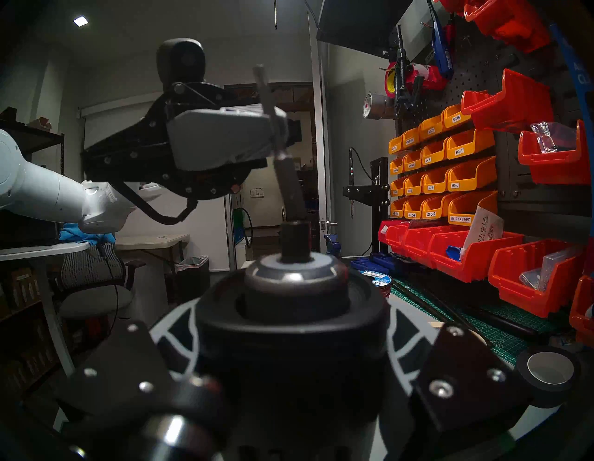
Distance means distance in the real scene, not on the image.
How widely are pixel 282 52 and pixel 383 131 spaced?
1875 mm

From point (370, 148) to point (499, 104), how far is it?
1095 millimetres

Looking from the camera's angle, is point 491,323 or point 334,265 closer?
point 334,265

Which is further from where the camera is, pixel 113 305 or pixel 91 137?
pixel 91 137

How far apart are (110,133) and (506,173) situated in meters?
3.295

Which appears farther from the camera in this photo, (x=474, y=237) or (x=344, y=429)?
(x=474, y=237)

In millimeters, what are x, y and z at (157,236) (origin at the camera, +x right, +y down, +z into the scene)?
(-1404, 80, 2249)

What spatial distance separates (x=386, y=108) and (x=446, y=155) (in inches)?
13.31

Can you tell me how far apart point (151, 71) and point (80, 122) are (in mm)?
1065

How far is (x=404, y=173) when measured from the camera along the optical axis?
0.770m

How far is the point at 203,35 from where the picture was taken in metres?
2.100

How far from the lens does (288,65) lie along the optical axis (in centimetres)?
226.6

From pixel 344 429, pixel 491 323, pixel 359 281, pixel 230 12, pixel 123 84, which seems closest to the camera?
pixel 344 429

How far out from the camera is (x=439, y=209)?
21.10 inches

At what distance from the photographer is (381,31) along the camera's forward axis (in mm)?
749

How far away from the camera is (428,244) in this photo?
1.606 feet

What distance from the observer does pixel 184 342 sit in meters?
0.076

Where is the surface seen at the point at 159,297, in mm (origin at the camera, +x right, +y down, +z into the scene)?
(-1392, 720, 2217)

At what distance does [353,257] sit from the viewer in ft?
2.713

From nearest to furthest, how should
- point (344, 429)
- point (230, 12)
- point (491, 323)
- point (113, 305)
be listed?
point (344, 429) < point (491, 323) < point (113, 305) < point (230, 12)

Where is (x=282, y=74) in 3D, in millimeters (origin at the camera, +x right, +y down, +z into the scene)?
(-117, -1647, 2275)

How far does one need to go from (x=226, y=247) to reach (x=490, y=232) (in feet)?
7.719

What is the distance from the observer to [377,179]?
2.511ft
